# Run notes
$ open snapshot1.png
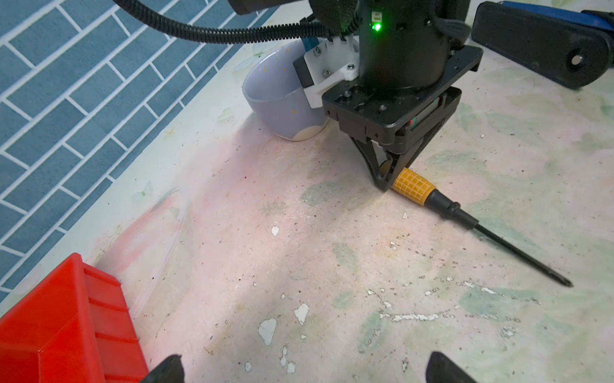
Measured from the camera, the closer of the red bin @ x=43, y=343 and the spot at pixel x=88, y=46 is the red bin @ x=43, y=343.
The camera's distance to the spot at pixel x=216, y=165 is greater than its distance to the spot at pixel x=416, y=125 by 22 centimetres.
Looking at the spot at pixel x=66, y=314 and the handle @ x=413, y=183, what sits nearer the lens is the handle @ x=413, y=183.
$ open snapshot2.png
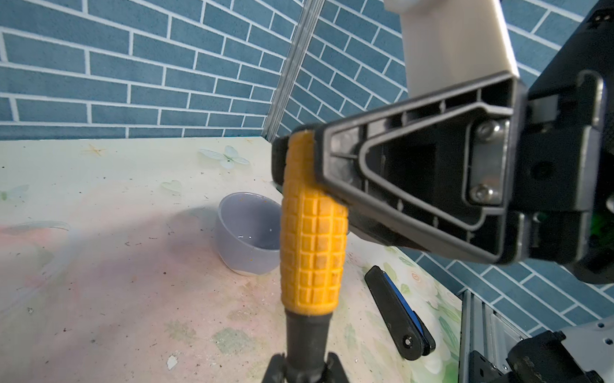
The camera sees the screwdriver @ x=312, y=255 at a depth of 7 centimetres.
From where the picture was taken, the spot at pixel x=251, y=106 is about 75 centimetres away.
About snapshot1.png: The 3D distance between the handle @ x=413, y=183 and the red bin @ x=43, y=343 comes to 47 centimetres.
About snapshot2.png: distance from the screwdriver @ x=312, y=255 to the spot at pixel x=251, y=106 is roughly 74 centimetres
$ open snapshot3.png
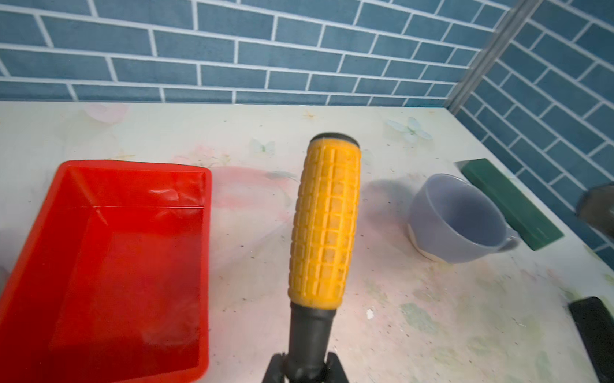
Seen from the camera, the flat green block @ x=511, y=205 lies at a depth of 48 centimetres.
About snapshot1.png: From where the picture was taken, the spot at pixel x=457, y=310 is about 17 centimetres away.
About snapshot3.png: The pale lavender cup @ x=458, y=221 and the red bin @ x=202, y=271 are 36 centimetres apart.
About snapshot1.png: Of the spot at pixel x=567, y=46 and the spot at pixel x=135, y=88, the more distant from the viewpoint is the spot at pixel x=135, y=88.
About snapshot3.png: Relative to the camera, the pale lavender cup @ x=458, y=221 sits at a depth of 37 centimetres.
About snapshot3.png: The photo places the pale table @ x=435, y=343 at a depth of 28 centimetres.
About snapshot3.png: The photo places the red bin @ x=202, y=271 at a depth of 21 centimetres.
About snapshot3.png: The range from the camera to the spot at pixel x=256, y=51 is 46 centimetres.
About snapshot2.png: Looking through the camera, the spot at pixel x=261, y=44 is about 66 centimetres away.
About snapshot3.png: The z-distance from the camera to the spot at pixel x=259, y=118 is 47 centimetres.
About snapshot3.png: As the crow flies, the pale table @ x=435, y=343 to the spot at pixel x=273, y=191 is 28 centimetres.
